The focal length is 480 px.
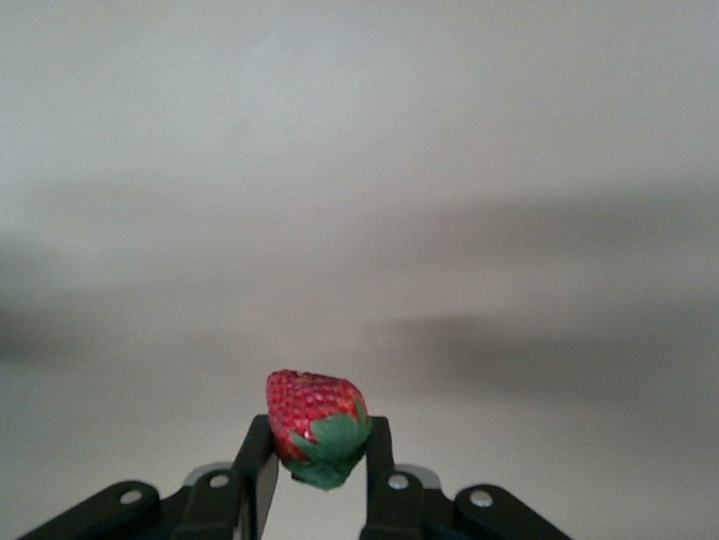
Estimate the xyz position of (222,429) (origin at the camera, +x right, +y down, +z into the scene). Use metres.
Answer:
(-0.087, 0.101, 0.304)

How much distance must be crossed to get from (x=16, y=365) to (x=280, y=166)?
23.0cm

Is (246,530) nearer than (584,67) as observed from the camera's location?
Yes

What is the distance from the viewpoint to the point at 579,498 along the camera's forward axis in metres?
0.276

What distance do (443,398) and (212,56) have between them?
222 millimetres

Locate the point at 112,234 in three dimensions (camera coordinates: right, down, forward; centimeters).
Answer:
(-14.5, -2.1, 28.0)

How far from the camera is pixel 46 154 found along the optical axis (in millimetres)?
274

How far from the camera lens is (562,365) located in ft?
0.844

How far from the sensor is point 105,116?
262mm

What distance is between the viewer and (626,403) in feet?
0.843

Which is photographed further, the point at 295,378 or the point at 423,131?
the point at 423,131

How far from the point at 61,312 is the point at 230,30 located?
0.202 m

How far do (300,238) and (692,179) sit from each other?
19.3cm

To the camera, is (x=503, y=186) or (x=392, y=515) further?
(x=503, y=186)

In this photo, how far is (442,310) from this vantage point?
26.0cm

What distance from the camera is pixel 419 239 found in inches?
9.93

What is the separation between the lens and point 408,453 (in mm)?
287

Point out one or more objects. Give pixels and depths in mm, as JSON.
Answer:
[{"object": "red strawberry", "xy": [312, 424], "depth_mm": 143}]
